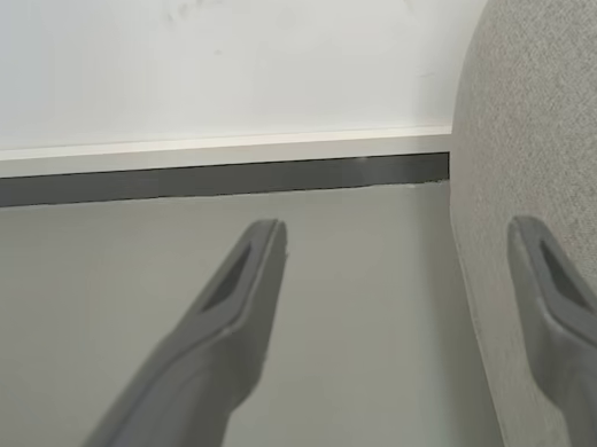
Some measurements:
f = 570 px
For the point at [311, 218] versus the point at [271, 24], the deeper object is the point at [311, 218].
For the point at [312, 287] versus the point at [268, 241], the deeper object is the point at [312, 287].
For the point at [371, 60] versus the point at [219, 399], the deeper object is the point at [371, 60].
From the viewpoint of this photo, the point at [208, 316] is 8.9 cm away.
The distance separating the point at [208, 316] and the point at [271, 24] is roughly 42.2 cm.
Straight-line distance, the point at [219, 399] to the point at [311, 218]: 47.9 cm.
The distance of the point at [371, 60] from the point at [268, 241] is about 41.2 cm.
